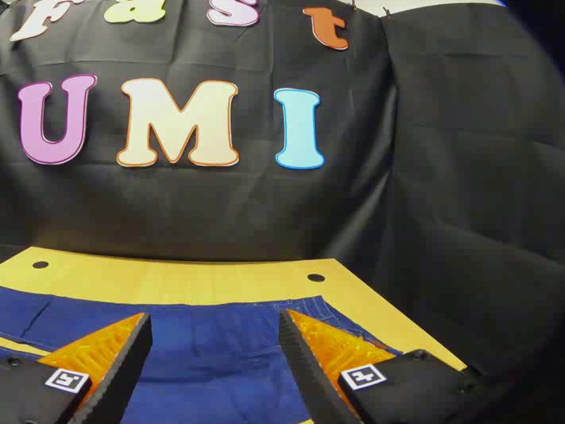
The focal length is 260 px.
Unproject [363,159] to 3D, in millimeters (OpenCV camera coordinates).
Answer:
(319, -218, 936)

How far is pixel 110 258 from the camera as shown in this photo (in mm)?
673

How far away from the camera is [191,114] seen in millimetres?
659

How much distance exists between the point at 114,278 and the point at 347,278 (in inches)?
27.16

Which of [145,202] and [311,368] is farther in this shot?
[145,202]

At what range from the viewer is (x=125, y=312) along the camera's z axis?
420 mm

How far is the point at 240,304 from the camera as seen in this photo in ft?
1.843

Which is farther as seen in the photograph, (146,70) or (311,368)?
(146,70)

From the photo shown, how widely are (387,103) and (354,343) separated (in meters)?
1.069

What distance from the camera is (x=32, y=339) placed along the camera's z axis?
0.769 feet

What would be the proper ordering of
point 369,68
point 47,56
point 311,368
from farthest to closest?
point 369,68 > point 47,56 > point 311,368

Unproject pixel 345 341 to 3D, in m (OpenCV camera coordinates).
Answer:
(0.037, 0.074, 0.114)

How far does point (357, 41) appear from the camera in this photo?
83.1 cm

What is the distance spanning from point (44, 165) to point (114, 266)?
1.364 feet

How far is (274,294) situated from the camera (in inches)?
25.61

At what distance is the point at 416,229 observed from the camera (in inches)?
35.69

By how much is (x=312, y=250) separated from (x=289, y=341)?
0.836 meters

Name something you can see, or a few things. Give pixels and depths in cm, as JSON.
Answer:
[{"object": "waist", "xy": [327, 309], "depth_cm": 58.2}, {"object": "table", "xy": [184, 278], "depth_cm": 65.7}, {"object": "jeans", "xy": [201, 381], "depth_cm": 28.7}]
